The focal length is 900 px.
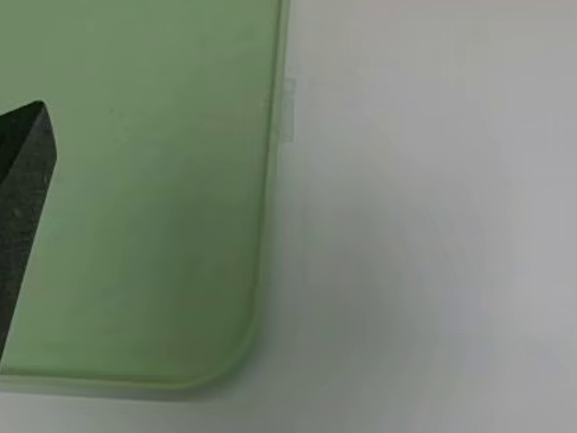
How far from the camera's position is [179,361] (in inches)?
14.64

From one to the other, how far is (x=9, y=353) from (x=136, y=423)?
0.065 meters

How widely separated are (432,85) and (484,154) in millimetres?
40

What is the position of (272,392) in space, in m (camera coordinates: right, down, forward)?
(-0.006, 0.069, 0.362)

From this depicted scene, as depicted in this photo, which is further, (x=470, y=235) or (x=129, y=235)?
(x=129, y=235)

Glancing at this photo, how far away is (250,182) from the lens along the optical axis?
0.389 metres

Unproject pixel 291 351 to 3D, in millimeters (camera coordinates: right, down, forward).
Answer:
(2, 54, 366)

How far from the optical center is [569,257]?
35.6 cm

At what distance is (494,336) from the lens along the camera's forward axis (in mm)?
352

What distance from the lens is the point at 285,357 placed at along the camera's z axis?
36.5cm

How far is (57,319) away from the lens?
38.7 cm

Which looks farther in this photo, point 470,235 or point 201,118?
point 201,118

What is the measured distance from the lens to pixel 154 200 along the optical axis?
39.5 centimetres

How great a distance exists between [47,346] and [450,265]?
0.171 m

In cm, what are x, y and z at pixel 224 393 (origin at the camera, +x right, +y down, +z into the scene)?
(-2.6, 7.0, 36.6)

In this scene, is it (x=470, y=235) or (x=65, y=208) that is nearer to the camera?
(x=470, y=235)

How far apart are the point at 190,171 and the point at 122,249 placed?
0.044 meters

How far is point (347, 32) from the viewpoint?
405 mm

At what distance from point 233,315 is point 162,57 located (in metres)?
0.127

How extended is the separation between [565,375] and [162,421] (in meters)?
0.159

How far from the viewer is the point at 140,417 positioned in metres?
0.370
